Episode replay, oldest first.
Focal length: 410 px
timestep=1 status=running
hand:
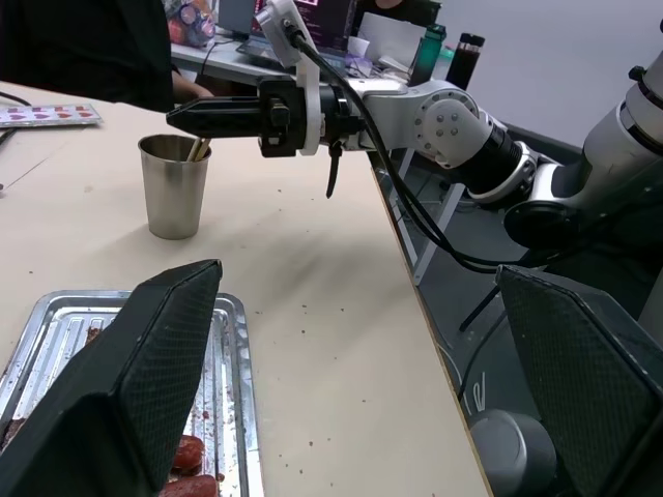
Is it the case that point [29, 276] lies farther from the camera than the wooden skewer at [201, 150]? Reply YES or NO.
NO

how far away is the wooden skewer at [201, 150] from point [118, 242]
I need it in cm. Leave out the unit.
11.1

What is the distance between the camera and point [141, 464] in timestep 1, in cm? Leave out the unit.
6.4

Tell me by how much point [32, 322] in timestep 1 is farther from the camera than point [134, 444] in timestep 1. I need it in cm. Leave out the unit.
20.1

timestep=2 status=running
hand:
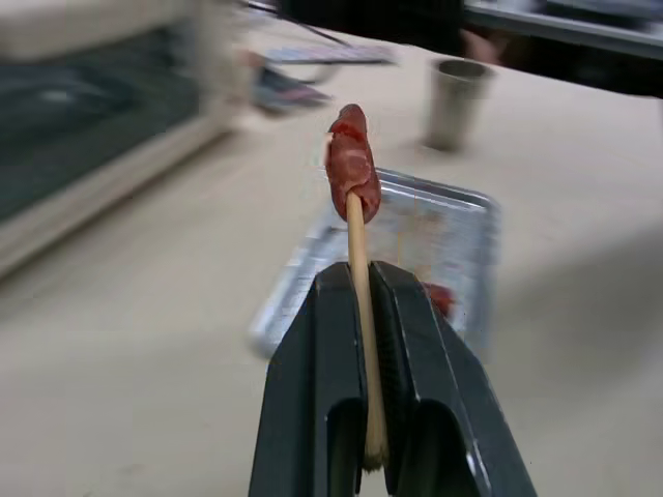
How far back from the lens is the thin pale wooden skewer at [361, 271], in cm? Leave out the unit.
9.4

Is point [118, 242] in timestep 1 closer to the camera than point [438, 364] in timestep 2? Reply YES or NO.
NO

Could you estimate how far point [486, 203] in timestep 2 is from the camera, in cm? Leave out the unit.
36.7

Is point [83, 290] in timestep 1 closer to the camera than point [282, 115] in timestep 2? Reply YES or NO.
YES

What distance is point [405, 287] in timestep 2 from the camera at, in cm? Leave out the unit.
7.8

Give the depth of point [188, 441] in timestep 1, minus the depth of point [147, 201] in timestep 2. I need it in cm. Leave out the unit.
-13.0

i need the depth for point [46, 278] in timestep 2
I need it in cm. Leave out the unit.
27.7

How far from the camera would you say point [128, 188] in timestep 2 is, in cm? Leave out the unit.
33.5

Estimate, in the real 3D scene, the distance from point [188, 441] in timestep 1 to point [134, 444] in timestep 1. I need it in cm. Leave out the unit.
17.5

